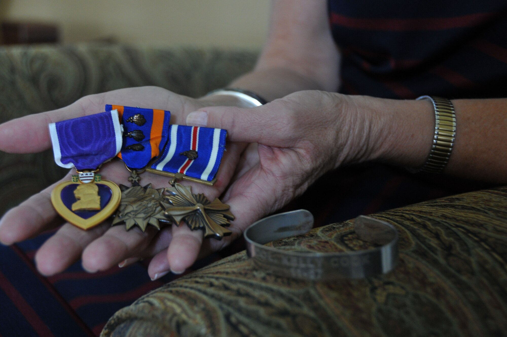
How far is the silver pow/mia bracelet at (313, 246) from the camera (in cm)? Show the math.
Endpoints: (244, 237), (396, 252)
Physical size ≈ 6.6 cm
Size in pixels = √((396 - 244)² + (252 - 237)²) = 153 px
Focal length ≈ 900 px
Depth = focal length · physical size / size in pixels = 900 · 6.6 / 153 = 38.8 cm
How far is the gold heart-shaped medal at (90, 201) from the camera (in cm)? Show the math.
Endpoints: (51, 198), (121, 198)
Physical size ≈ 3.3 cm
Size in pixels = 121 - 51 = 70 px
Depth = focal length · physical size / size in pixels = 900 · 3.3 / 70 = 42.4 cm
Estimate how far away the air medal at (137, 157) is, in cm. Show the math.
Endpoints: (145, 108), (142, 231)
Physical size ≈ 6.3 cm
Size in pixels = √((145 - 142)² + (231 - 108)²) = 123 px
Depth = focal length · physical size / size in pixels = 900 · 6.3 / 123 = 46.1 cm
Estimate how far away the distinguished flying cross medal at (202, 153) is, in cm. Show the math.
Endpoints: (195, 126), (204, 236)
Physical size ≈ 5.7 cm
Size in pixels = √((204 - 195)² + (236 - 126)²) = 110 px
Depth = focal length · physical size / size in pixels = 900 · 5.7 / 110 = 46.6 cm
